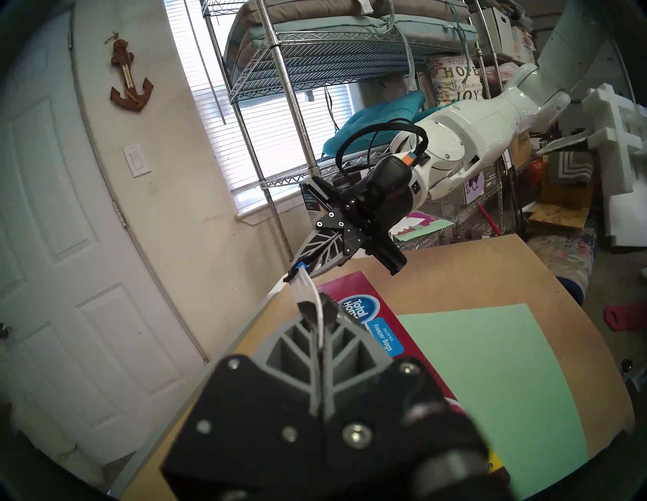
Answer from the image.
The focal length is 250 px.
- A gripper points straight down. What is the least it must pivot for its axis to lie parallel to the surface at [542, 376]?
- Roughly 90 deg
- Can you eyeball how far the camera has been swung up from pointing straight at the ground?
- Roughly 71 deg
